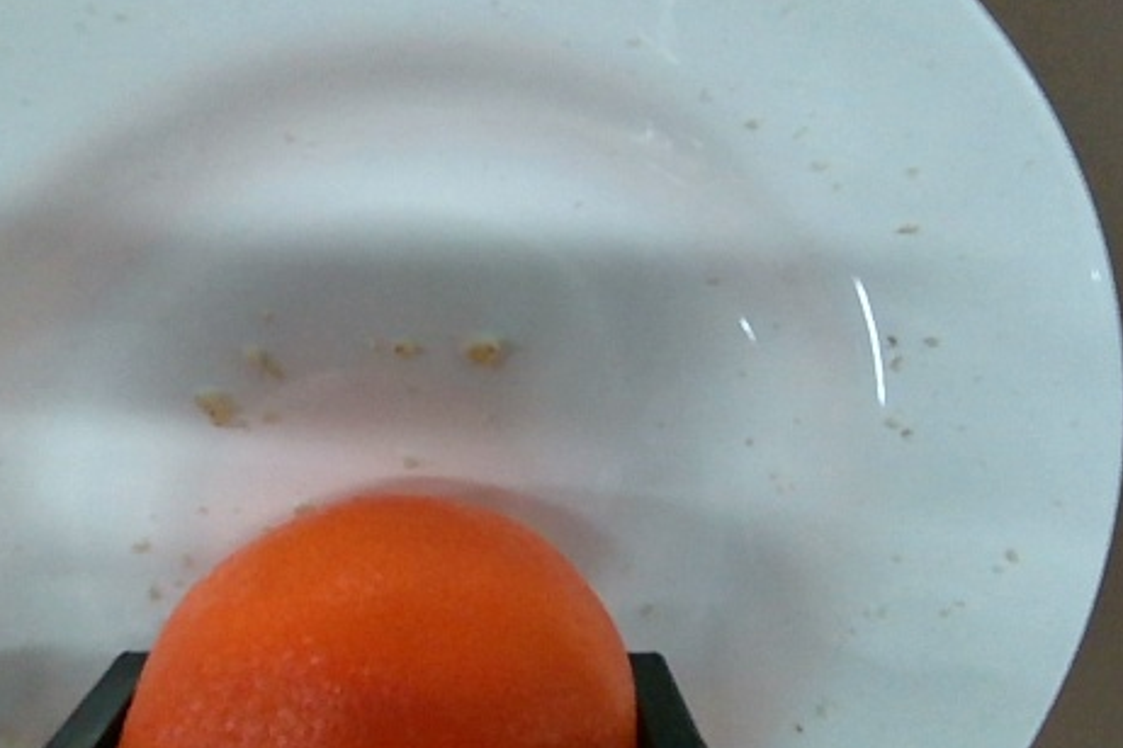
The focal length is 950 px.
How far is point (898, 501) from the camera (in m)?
0.16
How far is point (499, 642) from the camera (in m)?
0.12
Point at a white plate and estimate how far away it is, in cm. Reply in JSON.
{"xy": [244, 71], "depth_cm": 13.2}
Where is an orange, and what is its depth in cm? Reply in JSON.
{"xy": [385, 710], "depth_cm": 11.4}
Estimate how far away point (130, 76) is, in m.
0.12
